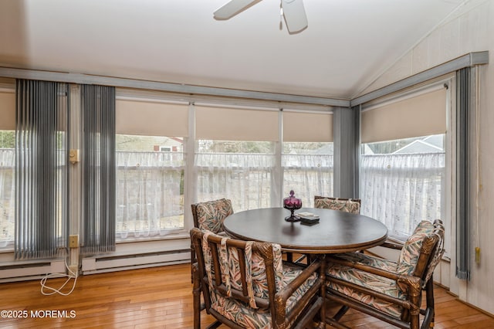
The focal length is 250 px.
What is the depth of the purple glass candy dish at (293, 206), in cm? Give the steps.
Endpoints: (292, 189), (292, 222)
Real size ~ 29.1 cm
Size in the image = 222 - 189 = 33 px
Depth = focal length * real size / size in the image = 250 * 29.1 / 33 = 220.5 cm
